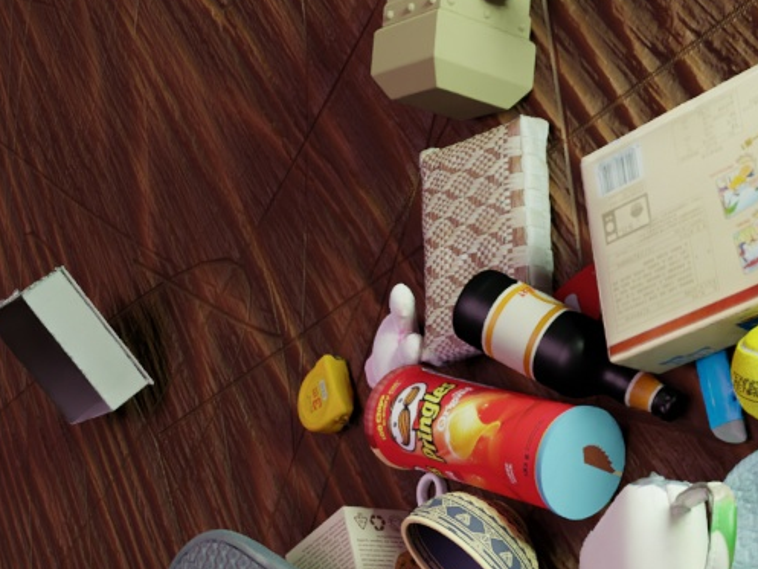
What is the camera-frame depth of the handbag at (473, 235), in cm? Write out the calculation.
Opposite edges: (474, 136), (478, 354)
Physical size parallel to the image plane ≈ 17.5 cm
Apparent size = √((478 - 474)² + (354 - 136)²) = 218 px
Focal length ≈ 1400 px
Depth = focal length · physical size / apparent size = 1400 · 17.5 / 218 = 112.4 cm
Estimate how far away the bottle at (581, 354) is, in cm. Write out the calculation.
Opposite edges: (458, 296), (685, 413)
Physical size parallel to the image plane ≈ 18.3 cm
Apparent size = √((685 - 458)² + (413 - 296)²) = 255 px
Depth = focal length · physical size / apparent size = 1400 · 18.3 / 255 = 100.5 cm
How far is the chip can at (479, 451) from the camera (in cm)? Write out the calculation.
Opposite edges: (364, 404), (623, 474)
Physical size parallel to the image plane ≈ 20.4 cm
Apparent size = √((623 - 364)² + (474 - 404)²) = 268 px
Depth = focal length · physical size / apparent size = 1400 · 20.4 / 268 = 106.6 cm
